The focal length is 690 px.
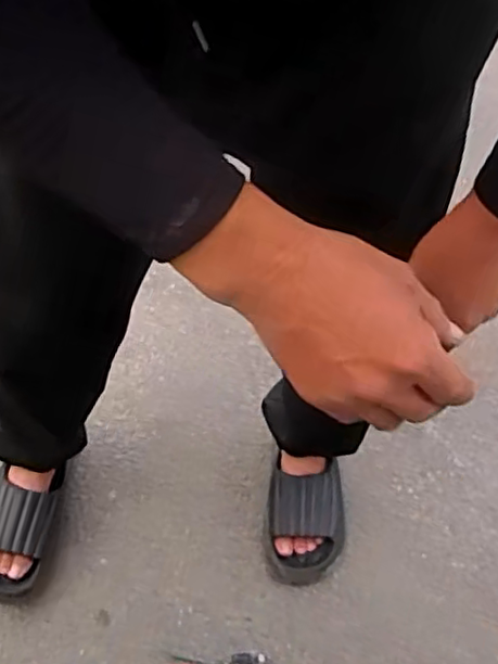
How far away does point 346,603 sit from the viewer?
1.013 metres

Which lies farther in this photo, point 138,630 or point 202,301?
point 202,301

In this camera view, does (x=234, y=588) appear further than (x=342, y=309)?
Yes

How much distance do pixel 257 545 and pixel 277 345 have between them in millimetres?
767

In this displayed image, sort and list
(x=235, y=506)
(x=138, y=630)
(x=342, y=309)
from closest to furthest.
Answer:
(x=342, y=309) < (x=138, y=630) < (x=235, y=506)

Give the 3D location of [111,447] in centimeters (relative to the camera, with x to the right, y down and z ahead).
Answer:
(-22.7, 19.1, 112.8)

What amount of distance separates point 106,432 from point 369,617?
50.6 cm

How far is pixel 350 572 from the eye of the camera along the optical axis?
3.389 ft

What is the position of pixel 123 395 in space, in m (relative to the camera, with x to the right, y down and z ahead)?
(-0.216, 0.110, 1.179)

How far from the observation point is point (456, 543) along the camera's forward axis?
1.080 meters

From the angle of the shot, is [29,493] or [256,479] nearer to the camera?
[29,493]

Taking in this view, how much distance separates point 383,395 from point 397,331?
0.113 ft

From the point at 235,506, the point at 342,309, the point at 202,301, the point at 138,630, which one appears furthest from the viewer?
the point at 202,301

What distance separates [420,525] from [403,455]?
0.397 feet

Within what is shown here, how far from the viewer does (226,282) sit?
0.343 meters

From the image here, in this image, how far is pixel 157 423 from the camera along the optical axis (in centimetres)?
116.4

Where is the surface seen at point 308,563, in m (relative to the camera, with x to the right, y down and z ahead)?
(0.089, 0.347, 1.017)

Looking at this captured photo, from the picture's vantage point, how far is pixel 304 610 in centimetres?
100.2

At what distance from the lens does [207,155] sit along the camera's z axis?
0.317 meters

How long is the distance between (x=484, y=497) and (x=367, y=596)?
26.3cm

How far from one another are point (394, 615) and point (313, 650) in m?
0.136

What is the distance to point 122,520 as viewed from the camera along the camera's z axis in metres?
1.066

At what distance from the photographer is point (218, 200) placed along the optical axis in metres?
0.321
